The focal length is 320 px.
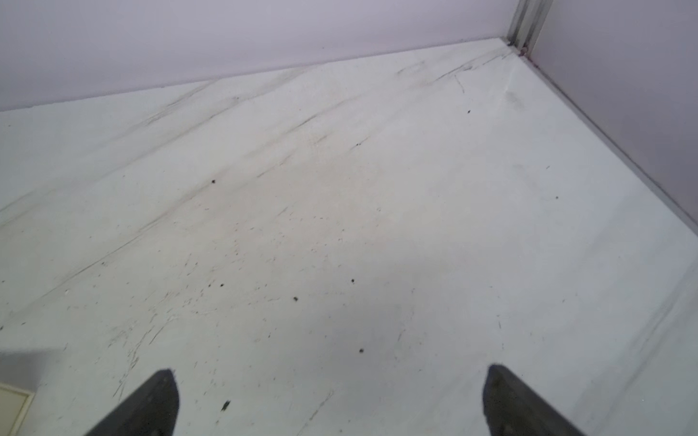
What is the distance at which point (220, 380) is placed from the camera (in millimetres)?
228

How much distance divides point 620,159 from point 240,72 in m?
0.50

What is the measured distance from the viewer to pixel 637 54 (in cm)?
38.2

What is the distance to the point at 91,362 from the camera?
0.755 ft

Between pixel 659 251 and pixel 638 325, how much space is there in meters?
0.08

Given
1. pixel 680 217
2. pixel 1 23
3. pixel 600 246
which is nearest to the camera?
pixel 600 246

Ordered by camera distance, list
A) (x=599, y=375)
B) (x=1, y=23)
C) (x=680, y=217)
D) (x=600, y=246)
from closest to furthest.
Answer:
(x=599, y=375) < (x=600, y=246) < (x=680, y=217) < (x=1, y=23)

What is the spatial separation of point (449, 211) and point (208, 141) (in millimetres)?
276

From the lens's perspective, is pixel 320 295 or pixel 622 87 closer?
pixel 320 295

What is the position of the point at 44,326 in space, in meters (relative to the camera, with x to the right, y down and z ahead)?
(-0.242, 0.080, 0.244)

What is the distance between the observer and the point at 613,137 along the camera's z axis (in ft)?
1.42

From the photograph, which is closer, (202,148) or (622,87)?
(202,148)

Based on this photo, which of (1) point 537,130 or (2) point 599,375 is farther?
(1) point 537,130

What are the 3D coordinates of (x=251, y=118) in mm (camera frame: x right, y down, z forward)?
(-121, -115, 388)

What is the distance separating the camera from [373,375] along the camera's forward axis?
23.4 cm

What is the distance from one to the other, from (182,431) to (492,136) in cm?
38.4

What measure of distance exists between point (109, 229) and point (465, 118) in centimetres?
39.8

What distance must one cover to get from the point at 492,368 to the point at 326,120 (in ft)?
1.09

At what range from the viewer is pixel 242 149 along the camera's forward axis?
14.14 inches

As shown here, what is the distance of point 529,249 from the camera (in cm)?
29.3

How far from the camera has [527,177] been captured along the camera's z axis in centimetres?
33.9

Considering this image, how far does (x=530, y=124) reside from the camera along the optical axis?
1.263 feet

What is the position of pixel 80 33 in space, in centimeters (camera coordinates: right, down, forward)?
(-34.4, -22.0, 37.9)
